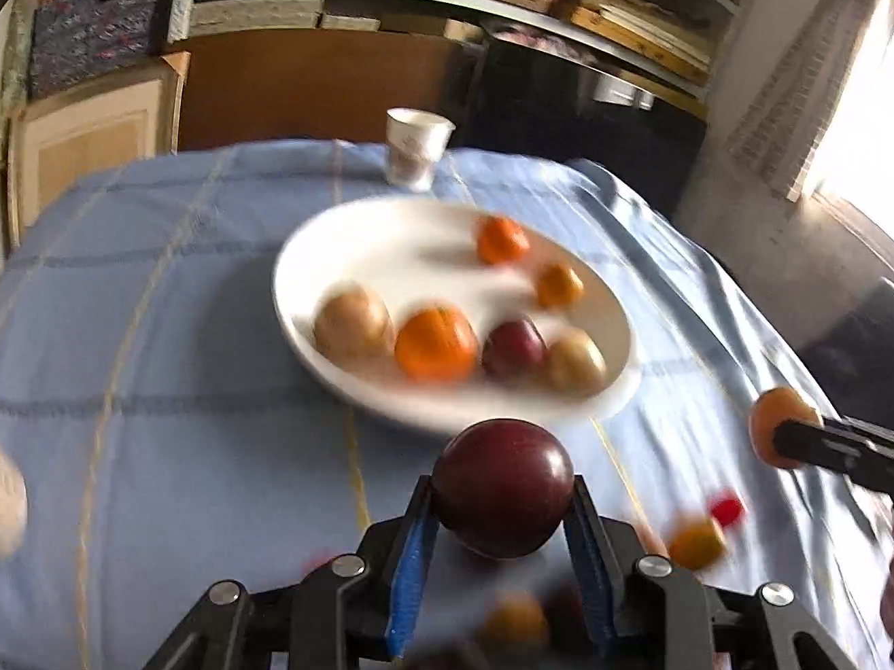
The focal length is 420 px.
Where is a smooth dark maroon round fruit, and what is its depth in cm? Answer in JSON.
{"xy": [504, 486], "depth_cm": 10.0}
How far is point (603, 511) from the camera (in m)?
0.232
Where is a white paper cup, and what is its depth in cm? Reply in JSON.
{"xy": [416, 149], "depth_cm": 40.0}
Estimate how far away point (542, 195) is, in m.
0.540
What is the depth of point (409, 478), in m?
0.210
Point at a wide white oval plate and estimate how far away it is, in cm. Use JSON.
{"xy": [302, 332], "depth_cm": 21.3}
